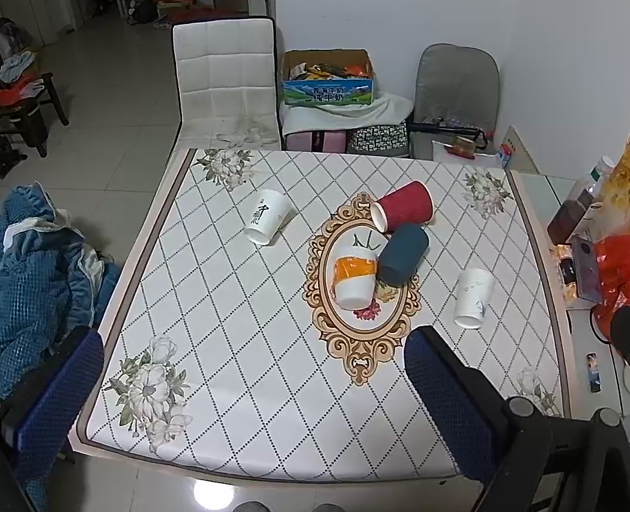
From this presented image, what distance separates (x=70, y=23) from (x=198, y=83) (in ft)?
12.502

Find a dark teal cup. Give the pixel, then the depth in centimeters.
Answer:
[402,254], 61.9 centimeters

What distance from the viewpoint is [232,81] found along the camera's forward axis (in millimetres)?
1266

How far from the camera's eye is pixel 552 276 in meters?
0.678

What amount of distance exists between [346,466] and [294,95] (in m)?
1.180

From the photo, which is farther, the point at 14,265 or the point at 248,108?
the point at 248,108

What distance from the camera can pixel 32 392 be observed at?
0.067m

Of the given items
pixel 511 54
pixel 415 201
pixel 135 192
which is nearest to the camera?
pixel 415 201

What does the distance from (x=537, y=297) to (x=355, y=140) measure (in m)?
0.902

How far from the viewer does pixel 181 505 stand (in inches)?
36.57

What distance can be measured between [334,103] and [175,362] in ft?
3.505

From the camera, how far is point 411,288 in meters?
0.651

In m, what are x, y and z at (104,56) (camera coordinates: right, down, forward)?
(-1.965, -1.912, 2.725)

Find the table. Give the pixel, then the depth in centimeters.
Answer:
(225, 437), 47.6 centimeters

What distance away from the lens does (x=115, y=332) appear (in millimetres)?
551

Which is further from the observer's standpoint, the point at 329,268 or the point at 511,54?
the point at 511,54

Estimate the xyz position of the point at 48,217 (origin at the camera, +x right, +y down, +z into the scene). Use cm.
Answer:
(-85.7, -10.8, 96.2)

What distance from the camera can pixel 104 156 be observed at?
185.5cm

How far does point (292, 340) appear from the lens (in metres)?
0.580
